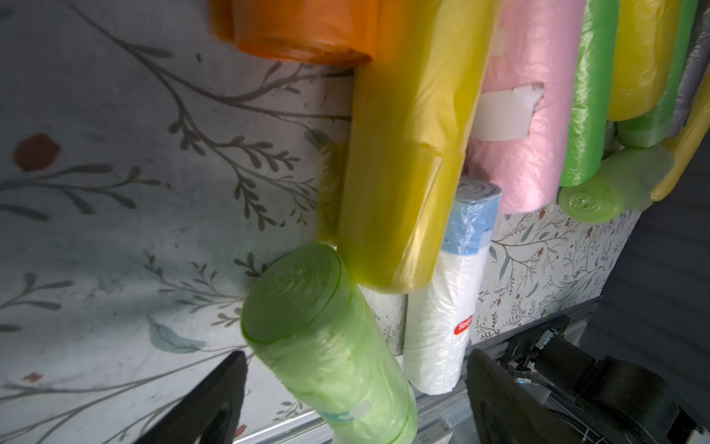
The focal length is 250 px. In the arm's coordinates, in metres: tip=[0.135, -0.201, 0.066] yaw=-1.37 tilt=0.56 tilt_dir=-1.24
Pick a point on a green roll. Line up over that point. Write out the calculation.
Green roll: pixel (311, 333)
Where the gripper would land: (348, 353)
Error right in the image ≈ -0.013 m
Error up in the image ≈ 0.016 m
Image right, in the arm's axes = (cos(yaw), sin(yaw)) = (cos(-1.37), sin(-1.37)) = (0.199, -0.980)
Image up, in the arm's axes = (-sin(yaw), cos(yaw)) = (0.980, 0.199)
Move = error right * image right + error up * image up = -0.013 * (0.199, -0.980) + 0.016 * (0.980, 0.199) = (0.013, 0.016) m
New position = tip + move = (0.135, -0.201) + (0.013, 0.016) = (0.148, -0.185) m
Length of the move = sqrt(0.013^2 + 0.016^2) = 0.021 m
Lined up to begin with (within 0.02 m)? 0.021 >= 0.02, so no
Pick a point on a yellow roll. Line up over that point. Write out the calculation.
Yellow roll: pixel (415, 96)
Where the gripper would land: (348, 353)
Error right in the image ≈ 0.029 m
Error up in the image ≈ 0.087 m
Image right, in the arm's axes = (cos(yaw), sin(yaw)) = (cos(-1.37), sin(-1.37)) = (0.199, -0.980)
Image up, in the arm's axes = (-sin(yaw), cos(yaw)) = (0.980, 0.199)
Move = error right * image right + error up * image up = 0.029 * (0.199, -0.980) + 0.087 * (0.980, 0.199) = (0.091, -0.011) m
New position = tip + move = (0.135, -0.201) + (0.091, -0.011) = (0.226, -0.212) m
Length of the move = sqrt(0.091^2 + (-0.011)^2) = 0.092 m
Lined up to begin with (within 0.02 m)? 0.092 >= 0.02, so no
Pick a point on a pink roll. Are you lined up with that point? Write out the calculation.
Pink roll: pixel (536, 45)
Where the gripper would land: (348, 353)
Error right in the image ≈ 0.091 m
Error up in the image ≈ 0.106 m
Image right, in the arm's axes = (cos(yaw), sin(yaw)) = (cos(-1.37), sin(-1.37)) = (0.199, -0.980)
Image up, in the arm's axes = (-sin(yaw), cos(yaw)) = (0.980, 0.199)
Move = error right * image right + error up * image up = 0.091 * (0.199, -0.980) + 0.106 * (0.980, 0.199) = (0.122, -0.068) m
New position = tip + move = (0.135, -0.201) + (0.122, -0.068) = (0.257, -0.269) m
Length of the move = sqrt(0.122^2 + (-0.068)^2) = 0.140 m
Lined up (within 0.02 m)? 0.140 >= 0.02, so no
